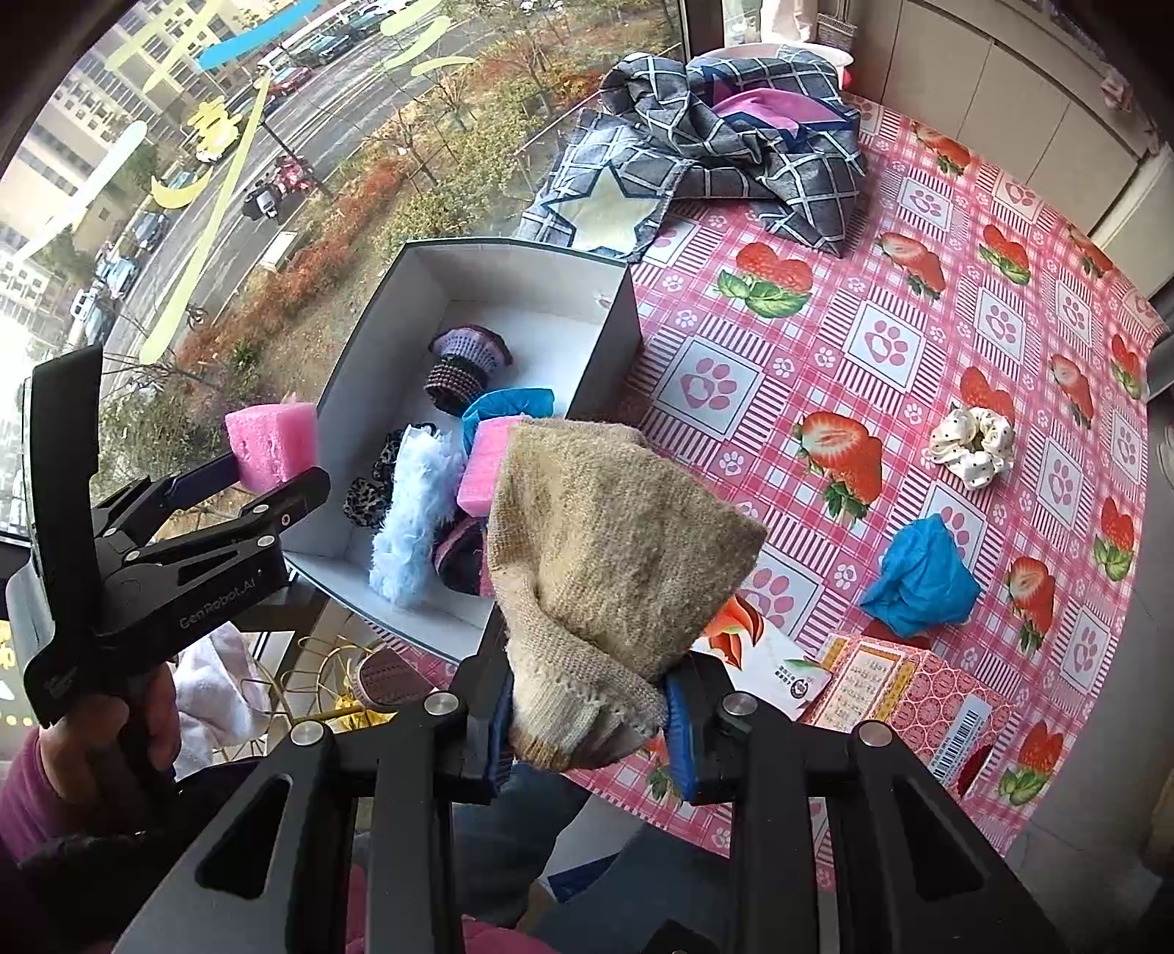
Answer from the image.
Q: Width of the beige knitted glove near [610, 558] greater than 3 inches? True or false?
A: false
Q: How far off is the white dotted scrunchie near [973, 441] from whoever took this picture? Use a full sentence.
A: Along the camera's viewing axis, the white dotted scrunchie near [973, 441] is 26.8 centimeters out.
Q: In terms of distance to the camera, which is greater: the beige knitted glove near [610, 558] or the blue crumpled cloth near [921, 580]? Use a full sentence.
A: Comparing the blue crumpled cloth near [921, 580] and the beige knitted glove near [610, 558], the more distant object is the blue crumpled cloth.
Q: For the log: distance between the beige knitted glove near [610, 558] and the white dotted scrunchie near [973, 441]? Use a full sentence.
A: distance from the beige knitted glove near [610, 558] to the white dotted scrunchie near [973, 441] is roughly 36.0 centimeters
